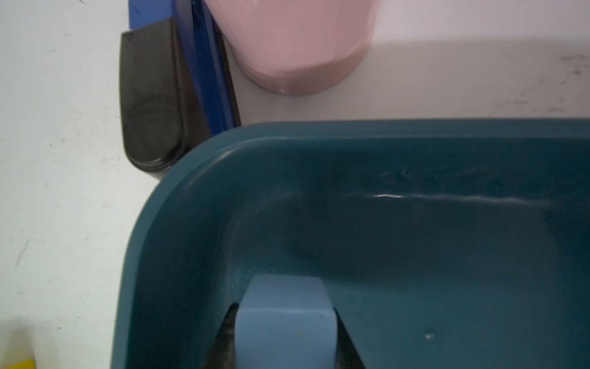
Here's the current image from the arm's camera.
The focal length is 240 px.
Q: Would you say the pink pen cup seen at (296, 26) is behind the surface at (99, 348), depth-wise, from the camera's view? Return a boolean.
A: false
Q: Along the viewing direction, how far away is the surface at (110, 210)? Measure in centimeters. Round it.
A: 15
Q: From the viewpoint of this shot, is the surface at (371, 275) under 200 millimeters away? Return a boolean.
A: true
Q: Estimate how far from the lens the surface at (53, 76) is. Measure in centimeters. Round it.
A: 16
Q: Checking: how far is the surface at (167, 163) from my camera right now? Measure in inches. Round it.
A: 3
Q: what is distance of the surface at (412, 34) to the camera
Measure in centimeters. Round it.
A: 14
